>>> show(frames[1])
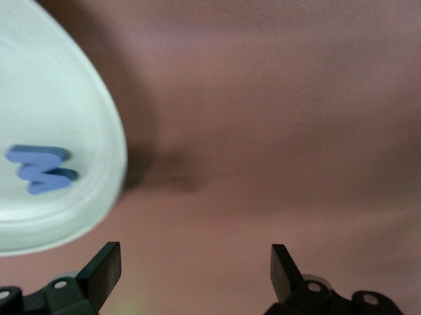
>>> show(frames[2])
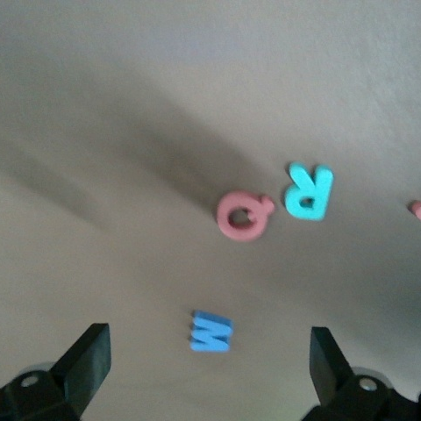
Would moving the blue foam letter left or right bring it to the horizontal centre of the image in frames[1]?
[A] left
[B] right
[B]
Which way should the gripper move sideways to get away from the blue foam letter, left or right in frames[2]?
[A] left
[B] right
[A]
